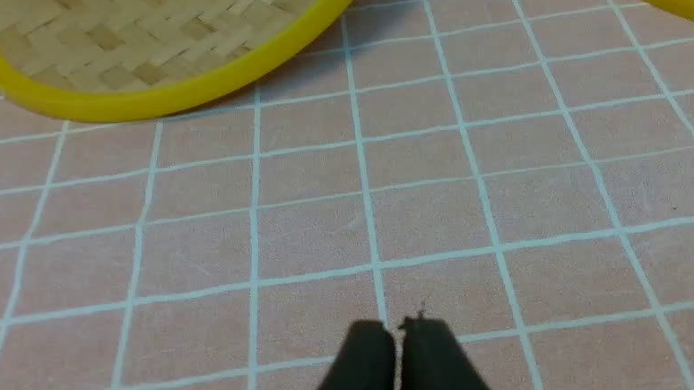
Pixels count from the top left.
Please compute the straight-line distance between the surface at (156, 244) and the surface at (341, 135). Use cm. Roughly is fine. Reply in plain English.
A string stretched from the surface at (156, 244) to the surface at (341, 135) would measure 10 cm.

Of the surface at (380, 296) and the surface at (562, 120), which sits deeper in the scene? Reply in plain English.
Out of the surface at (380, 296) and the surface at (562, 120), the one further from the camera is the surface at (562, 120).

Find the distance between the surface at (289, 383) and the camera. Use cm. Roughly is fine. Reply in plain English.
The depth of the surface at (289, 383) is 28 cm.

Quick one: depth of the surface at (247, 385), in cm? Roughly is fine. Reply in plain English.
The surface at (247, 385) has a depth from the camera of 28 cm.

